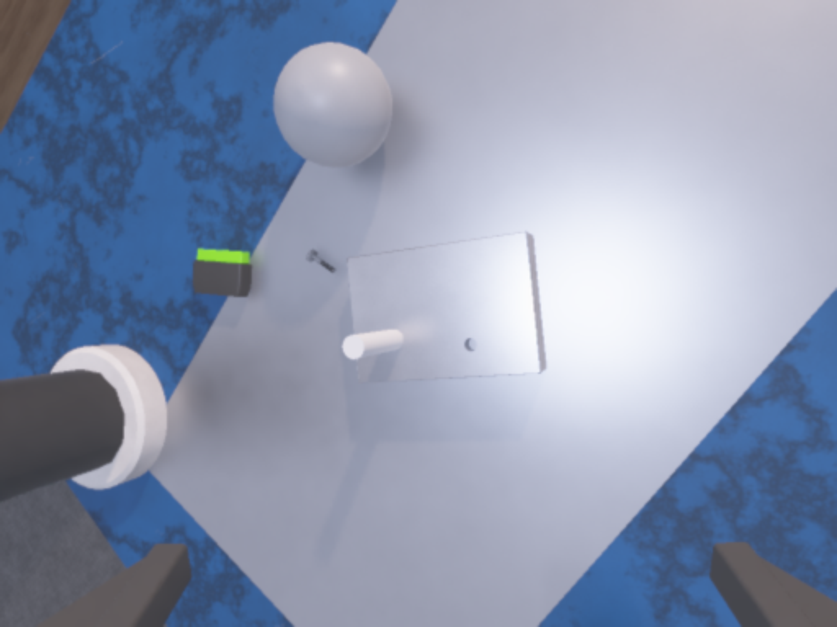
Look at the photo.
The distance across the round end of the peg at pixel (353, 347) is 1.0 cm.
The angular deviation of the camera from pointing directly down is 21°.
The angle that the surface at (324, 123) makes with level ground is 37°.
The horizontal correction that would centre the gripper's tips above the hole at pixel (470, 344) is 4.8 cm.
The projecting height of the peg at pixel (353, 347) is 4.2 cm.
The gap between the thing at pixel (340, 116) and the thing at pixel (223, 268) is 7.1 cm.
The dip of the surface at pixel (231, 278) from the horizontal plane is 2°.
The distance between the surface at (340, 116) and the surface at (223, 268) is 12.3 cm.
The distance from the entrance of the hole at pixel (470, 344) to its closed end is 0.8 cm.
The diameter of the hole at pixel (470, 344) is 0.6 cm.
